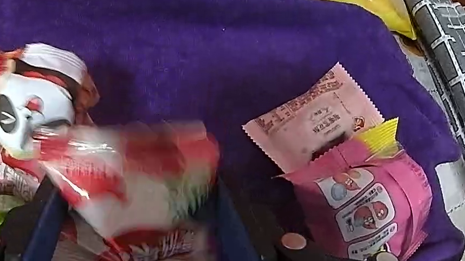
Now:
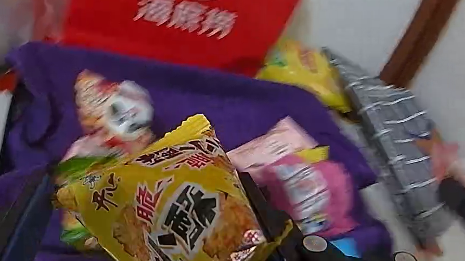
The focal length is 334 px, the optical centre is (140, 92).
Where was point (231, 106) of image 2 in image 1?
[258, 41]
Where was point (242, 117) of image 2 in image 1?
[275, 57]
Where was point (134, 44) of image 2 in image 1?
out of view
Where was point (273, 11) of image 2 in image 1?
out of view
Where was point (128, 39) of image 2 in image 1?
out of view
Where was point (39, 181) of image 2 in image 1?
on the gripper
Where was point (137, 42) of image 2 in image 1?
out of view
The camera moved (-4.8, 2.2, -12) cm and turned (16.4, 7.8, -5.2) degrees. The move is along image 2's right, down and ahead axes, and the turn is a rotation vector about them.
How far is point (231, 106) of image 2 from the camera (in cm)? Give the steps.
Same point in image 1: (258, 41)
Lens distortion: too large to triangulate
Estimated depth ≈ 36.4 cm
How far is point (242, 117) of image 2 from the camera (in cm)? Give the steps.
Same point in image 1: (275, 57)
Lens distortion: too large to triangulate
Estimated depth ≈ 35.8 cm
